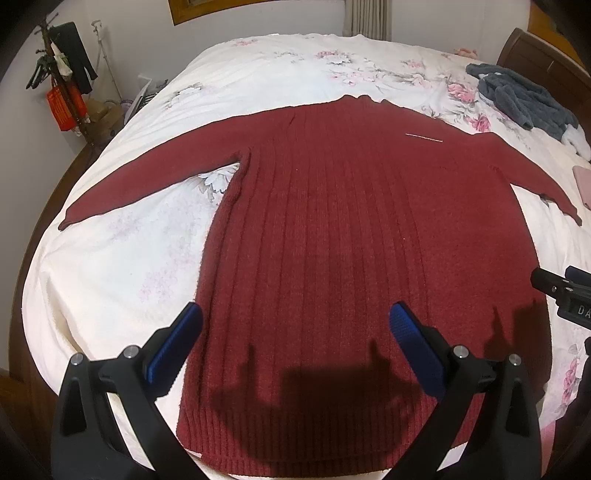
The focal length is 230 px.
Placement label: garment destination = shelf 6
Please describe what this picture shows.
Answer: A dark red ribbed sweater is spread out on a bed with a white floral cover, with black and blue robotic grippers visible in the foreground.
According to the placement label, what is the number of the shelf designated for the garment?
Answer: The designated shelf is number 6.
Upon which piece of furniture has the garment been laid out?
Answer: On the bed
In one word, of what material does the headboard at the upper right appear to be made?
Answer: Wood
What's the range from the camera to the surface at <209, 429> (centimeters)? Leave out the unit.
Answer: 14
